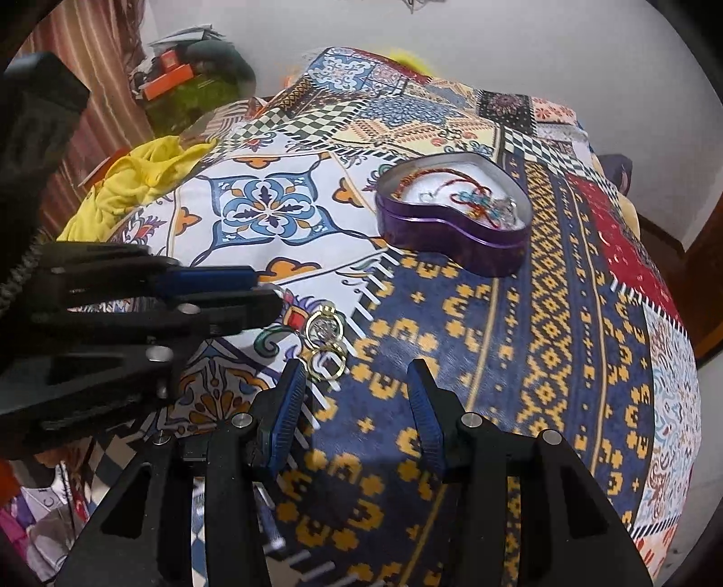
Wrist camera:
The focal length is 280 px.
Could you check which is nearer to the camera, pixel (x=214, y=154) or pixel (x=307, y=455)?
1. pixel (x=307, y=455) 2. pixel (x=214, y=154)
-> 1. pixel (x=307, y=455)
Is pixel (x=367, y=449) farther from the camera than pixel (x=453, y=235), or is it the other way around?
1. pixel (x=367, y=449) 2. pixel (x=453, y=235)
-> 2. pixel (x=453, y=235)
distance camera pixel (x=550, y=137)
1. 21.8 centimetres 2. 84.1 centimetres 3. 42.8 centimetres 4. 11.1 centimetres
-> 3. 42.8 centimetres
